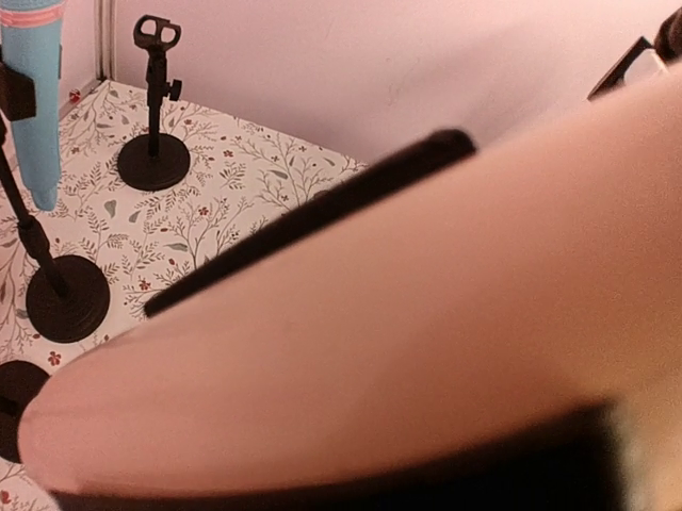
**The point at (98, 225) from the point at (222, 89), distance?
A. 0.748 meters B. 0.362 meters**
B

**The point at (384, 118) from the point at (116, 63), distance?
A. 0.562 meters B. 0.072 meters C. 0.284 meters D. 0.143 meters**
A

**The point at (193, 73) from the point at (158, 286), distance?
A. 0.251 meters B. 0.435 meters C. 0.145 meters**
B

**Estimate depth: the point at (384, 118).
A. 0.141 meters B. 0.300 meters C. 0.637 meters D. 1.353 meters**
C

